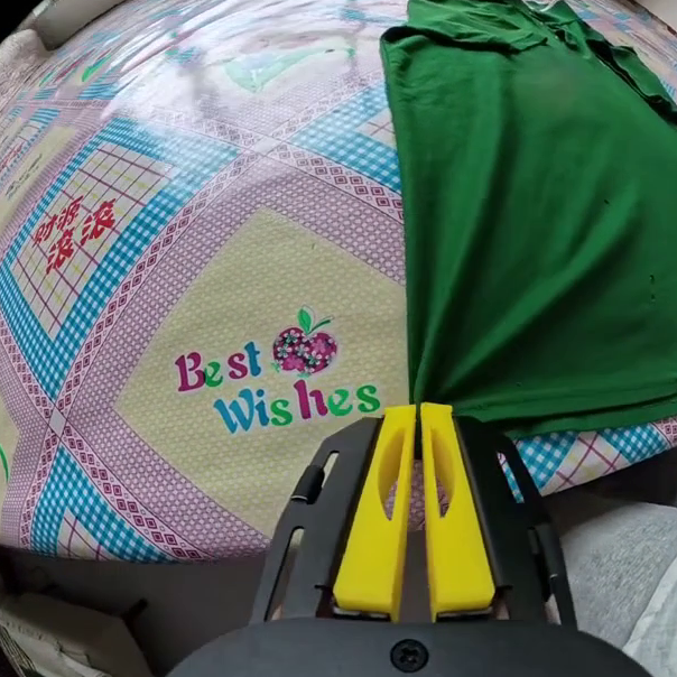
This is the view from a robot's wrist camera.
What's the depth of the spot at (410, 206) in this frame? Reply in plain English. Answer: It's about 19.9 cm away.
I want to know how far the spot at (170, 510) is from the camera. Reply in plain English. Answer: Its depth is about 17.2 cm.
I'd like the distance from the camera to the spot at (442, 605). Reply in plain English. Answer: Looks like 4.7 cm.
